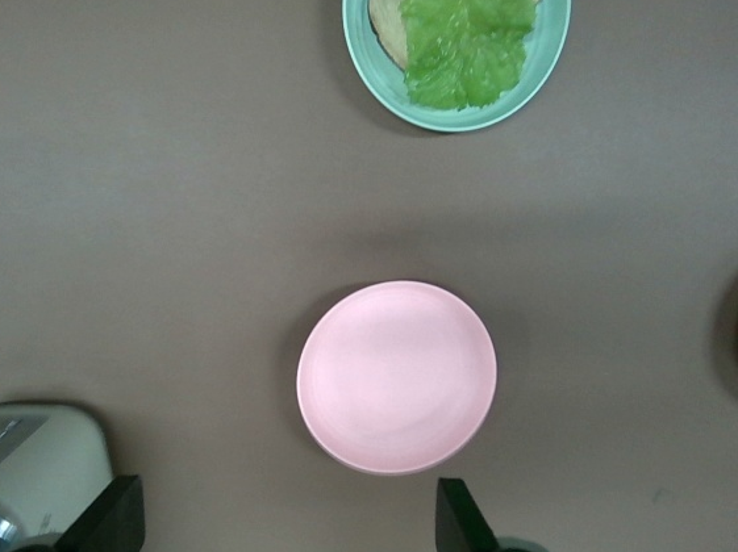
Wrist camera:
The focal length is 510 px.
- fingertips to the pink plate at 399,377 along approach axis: 0.362 m.
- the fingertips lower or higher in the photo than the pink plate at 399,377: Lower.
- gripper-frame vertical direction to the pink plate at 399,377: Down.
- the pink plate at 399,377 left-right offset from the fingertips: 0.090 m to the right.
